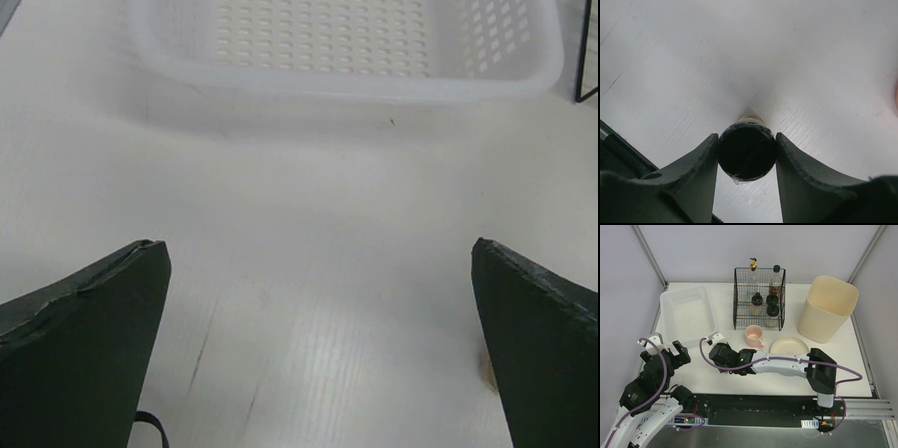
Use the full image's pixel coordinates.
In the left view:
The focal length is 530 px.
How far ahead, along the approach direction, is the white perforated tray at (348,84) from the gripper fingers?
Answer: about 154 millimeters
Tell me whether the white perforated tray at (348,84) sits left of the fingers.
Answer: nope
